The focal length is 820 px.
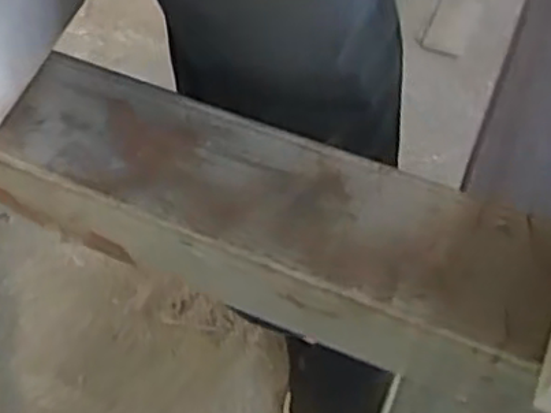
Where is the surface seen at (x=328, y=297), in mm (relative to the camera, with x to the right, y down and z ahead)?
(26, 45, 406)

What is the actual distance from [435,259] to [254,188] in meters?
0.099

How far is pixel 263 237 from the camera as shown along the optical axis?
1.360 feet

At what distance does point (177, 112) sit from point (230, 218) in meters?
0.078

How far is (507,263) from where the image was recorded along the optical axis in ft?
1.353

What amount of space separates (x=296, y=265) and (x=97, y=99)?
0.154 meters

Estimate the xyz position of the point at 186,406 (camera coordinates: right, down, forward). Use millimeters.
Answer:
(-87, 196, 806)

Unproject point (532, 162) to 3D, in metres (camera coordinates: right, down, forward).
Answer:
(0.163, -0.028, 0.526)

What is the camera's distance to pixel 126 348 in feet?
2.736

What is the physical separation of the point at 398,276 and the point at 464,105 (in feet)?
2.216

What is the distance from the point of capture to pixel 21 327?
2.755 feet

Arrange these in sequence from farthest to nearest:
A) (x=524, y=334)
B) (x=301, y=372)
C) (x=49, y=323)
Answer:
(x=49, y=323) > (x=301, y=372) > (x=524, y=334)

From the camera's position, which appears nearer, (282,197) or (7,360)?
(282,197)

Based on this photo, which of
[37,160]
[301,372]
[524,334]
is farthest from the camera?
[301,372]

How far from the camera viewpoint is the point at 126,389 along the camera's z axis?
0.817 meters

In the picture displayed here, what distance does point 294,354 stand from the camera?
762mm

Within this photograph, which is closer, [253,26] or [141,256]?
[253,26]

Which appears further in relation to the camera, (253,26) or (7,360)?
(7,360)

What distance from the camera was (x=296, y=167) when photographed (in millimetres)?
440

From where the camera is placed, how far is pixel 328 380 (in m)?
0.729

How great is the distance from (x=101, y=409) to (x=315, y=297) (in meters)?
0.464

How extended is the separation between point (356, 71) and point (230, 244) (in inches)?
5.13

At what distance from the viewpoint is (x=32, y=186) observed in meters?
0.449
